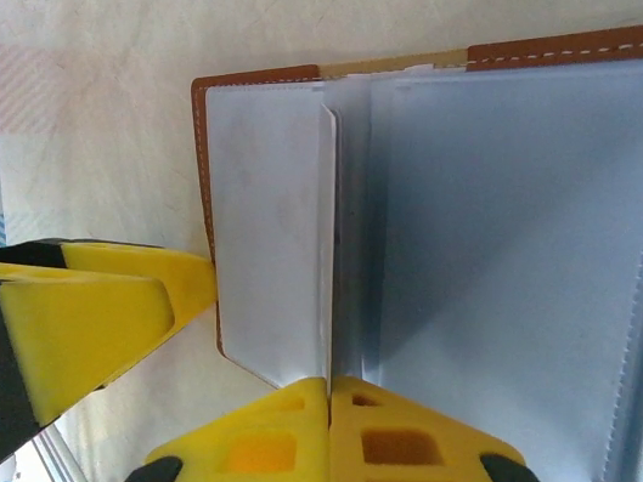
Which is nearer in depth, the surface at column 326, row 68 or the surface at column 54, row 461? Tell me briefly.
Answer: The surface at column 326, row 68 is nearer the lens.
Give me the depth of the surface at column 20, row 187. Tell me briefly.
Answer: Roughly 15.3 inches from the viewpoint.
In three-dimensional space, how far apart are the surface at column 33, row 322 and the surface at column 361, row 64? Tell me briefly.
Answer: 4.0 inches
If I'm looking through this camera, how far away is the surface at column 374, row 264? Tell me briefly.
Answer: That's 4.6 inches.
